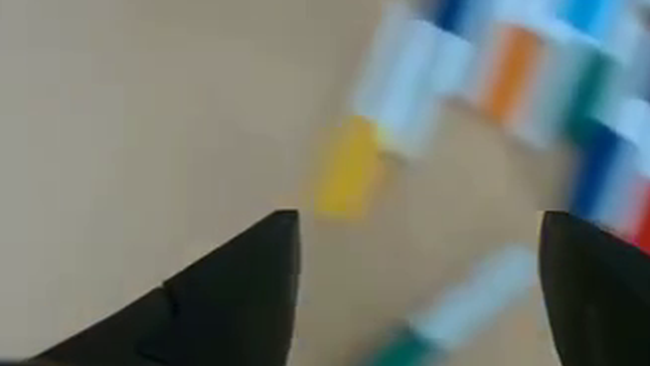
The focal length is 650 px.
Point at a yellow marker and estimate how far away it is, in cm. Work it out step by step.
Position in the image: (352, 174)
Endpoints: (337, 217), (369, 121)
Size in the image = √((369 - 337)² + (217 - 121)²) = 101 px
True size ≈ 3.8 cm
Depth = focal length × true size / size in the image = 650 × 3.8 / 101 = 24.5 cm
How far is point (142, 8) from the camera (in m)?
0.24
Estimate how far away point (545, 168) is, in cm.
25.0
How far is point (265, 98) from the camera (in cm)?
23.7
